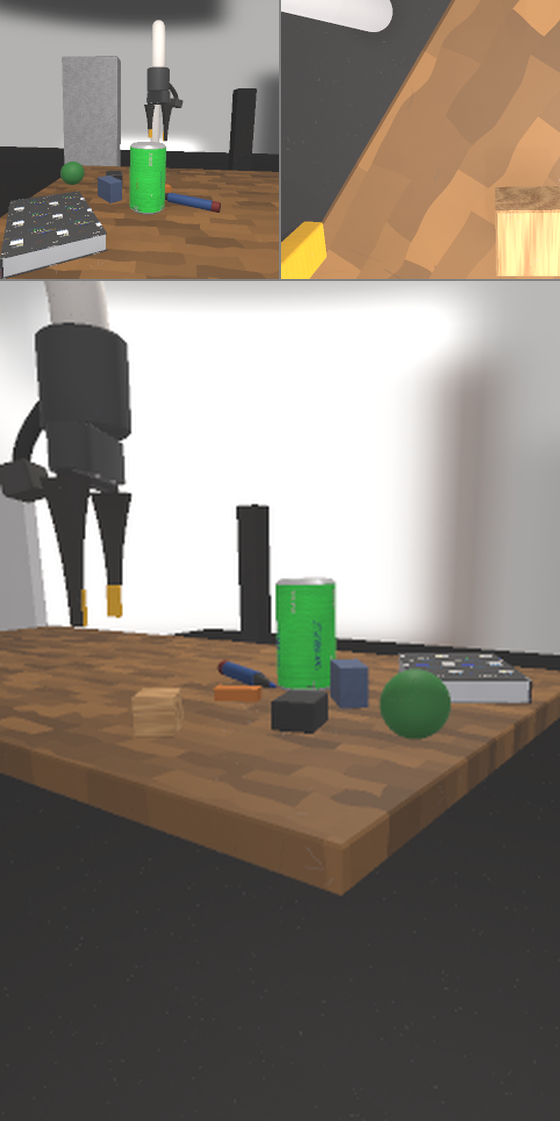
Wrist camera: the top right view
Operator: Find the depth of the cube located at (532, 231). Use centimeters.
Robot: about 16.5 centimeters
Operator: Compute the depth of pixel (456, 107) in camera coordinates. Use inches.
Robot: about 7.7 inches
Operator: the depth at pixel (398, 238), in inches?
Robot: about 8.6 inches
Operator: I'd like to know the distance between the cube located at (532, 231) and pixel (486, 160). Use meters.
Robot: about 0.049 meters
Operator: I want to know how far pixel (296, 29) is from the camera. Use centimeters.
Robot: about 88.1 centimeters
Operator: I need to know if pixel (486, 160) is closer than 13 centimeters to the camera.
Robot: no
